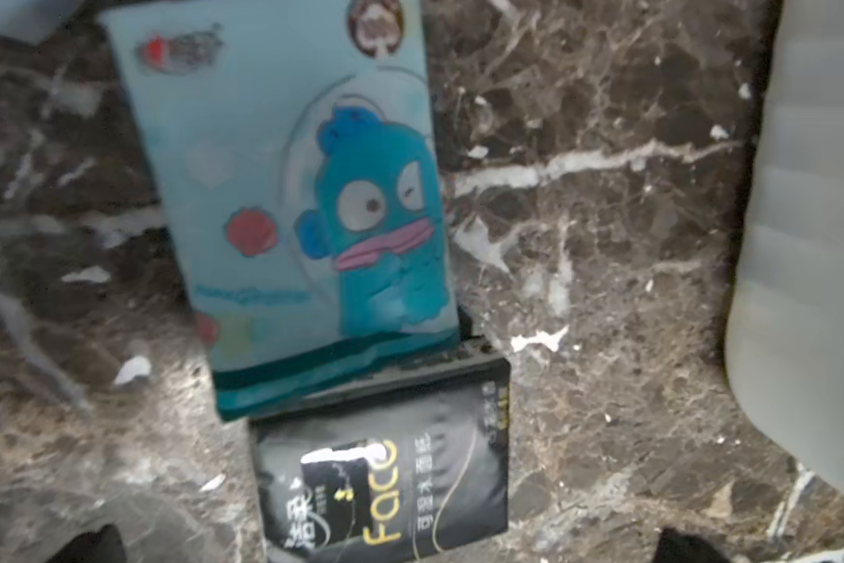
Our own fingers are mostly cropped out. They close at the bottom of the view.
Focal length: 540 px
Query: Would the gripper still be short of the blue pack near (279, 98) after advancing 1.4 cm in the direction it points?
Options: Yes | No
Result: Yes
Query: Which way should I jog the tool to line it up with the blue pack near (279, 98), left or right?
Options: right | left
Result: left
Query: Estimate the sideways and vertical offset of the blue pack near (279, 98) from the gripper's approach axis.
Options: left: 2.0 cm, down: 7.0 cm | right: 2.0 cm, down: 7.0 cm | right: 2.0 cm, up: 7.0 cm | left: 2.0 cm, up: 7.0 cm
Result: left: 2.0 cm, up: 7.0 cm
